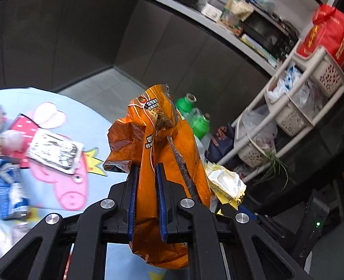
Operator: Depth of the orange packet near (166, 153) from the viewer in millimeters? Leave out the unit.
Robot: 114
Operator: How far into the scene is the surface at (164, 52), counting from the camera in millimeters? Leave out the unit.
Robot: 1240
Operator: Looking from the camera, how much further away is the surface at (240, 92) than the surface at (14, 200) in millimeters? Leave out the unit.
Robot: 1041
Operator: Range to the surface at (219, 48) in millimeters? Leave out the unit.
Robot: 1076
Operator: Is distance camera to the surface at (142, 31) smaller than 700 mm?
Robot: nope
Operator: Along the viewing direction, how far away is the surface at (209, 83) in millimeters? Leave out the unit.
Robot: 1255
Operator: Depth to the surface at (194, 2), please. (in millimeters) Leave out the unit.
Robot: 1187
